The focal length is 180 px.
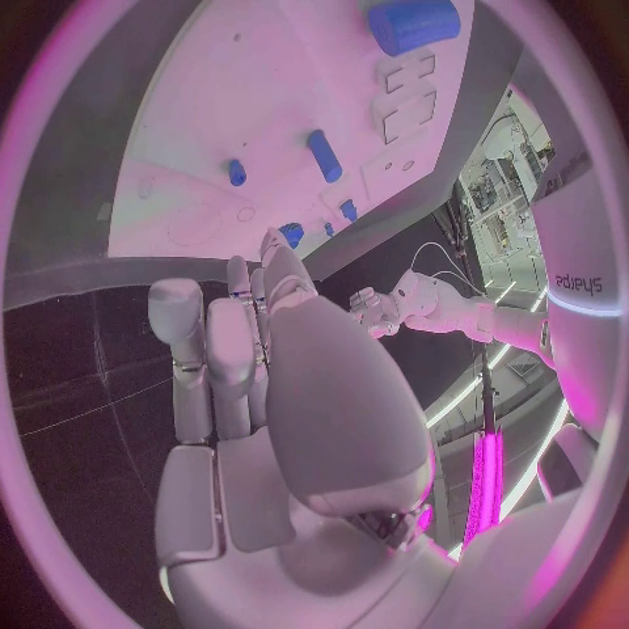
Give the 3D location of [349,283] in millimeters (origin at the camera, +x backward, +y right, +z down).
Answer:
(-782, 187, -111)

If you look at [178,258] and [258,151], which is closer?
[258,151]

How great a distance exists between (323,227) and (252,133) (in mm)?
237

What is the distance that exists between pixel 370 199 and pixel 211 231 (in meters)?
0.283

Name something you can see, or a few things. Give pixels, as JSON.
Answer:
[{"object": "board", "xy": [236, 118]}, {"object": "thick cylinder", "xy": [413, 24]}]

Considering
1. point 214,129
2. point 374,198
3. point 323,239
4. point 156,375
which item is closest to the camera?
point 214,129

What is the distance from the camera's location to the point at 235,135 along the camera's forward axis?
111 millimetres

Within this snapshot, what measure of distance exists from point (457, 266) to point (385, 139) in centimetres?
73.4

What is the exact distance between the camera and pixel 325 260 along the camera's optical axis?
0.576 m

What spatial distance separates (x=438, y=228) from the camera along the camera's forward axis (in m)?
0.621

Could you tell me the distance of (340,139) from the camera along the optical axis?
0.156 m

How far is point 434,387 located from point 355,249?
843 mm

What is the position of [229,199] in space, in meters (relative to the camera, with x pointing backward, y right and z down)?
(-0.173, -0.088, -0.104)

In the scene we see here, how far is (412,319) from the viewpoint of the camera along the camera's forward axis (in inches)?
15.12

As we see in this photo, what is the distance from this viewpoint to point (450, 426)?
2.294 meters

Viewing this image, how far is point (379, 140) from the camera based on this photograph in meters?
0.169

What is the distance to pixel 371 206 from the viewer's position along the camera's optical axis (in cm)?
33.7

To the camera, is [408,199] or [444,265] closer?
[408,199]
